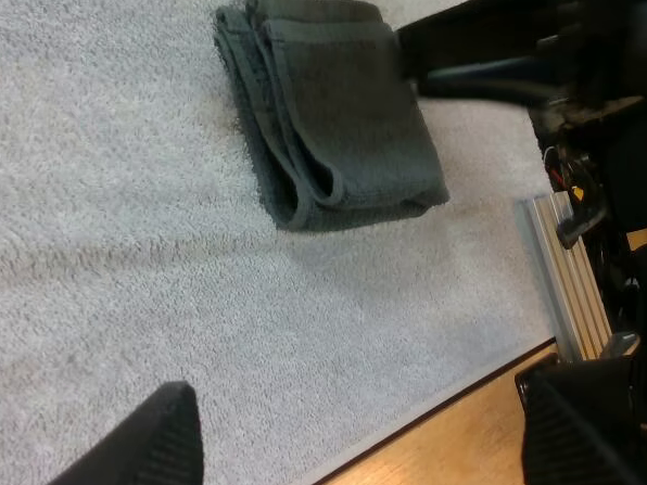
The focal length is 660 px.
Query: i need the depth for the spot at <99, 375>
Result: ~28.6 centimetres.
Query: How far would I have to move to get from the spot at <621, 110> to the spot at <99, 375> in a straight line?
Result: ~120.0 centimetres.
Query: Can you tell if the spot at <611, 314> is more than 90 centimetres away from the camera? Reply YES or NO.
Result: YES.
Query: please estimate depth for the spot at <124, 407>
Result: ~29.0 centimetres.
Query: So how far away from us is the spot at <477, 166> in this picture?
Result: ~55.6 centimetres.
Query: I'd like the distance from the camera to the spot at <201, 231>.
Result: ~33.8 centimetres.
